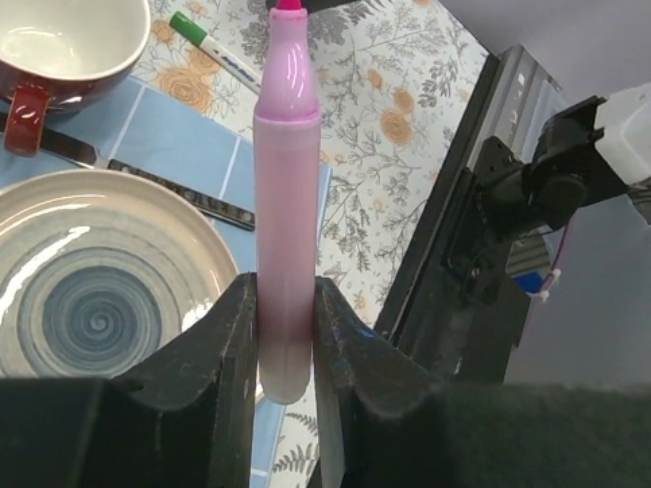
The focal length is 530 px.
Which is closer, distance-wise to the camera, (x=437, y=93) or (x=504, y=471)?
(x=504, y=471)

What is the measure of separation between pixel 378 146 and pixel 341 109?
4.9 cm

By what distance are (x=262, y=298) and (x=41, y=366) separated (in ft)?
0.71

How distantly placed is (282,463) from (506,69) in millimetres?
563

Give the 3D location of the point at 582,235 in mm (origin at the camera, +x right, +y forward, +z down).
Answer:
(311, 659, -11)

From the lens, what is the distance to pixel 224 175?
39.8 centimetres

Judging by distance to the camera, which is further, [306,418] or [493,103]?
[493,103]

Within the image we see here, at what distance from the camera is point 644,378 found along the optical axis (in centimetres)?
63.9

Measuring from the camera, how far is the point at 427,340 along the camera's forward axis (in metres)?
0.46

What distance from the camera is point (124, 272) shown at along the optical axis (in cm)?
32.4

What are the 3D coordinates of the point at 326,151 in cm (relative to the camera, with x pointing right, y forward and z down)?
(0.1, 46.8, -8.2)

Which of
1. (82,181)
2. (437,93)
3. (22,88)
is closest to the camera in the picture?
(22,88)

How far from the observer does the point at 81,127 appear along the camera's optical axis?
344 millimetres

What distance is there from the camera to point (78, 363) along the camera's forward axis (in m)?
0.29

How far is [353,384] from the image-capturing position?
0.244ft

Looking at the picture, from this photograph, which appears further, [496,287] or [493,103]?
[493,103]

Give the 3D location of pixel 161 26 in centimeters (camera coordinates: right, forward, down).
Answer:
(-13.2, 40.8, -17.5)

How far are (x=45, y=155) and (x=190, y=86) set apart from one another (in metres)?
0.13

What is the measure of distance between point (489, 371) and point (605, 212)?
341mm

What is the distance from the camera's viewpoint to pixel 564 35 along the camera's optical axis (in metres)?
0.69

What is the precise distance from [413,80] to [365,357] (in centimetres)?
52.7

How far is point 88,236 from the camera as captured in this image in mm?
317

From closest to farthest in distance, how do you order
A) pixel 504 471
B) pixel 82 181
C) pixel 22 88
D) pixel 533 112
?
pixel 504 471 < pixel 22 88 < pixel 82 181 < pixel 533 112
